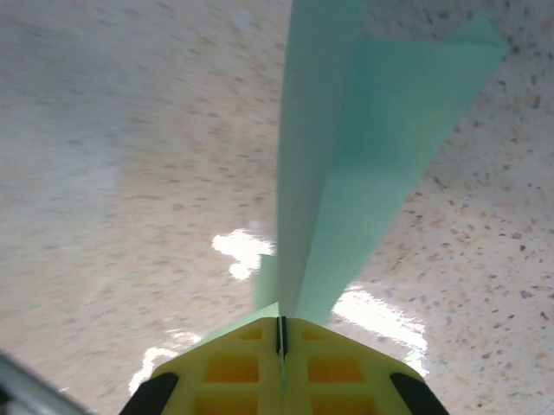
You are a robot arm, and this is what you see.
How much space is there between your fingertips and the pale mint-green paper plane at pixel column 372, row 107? about 10.0 cm
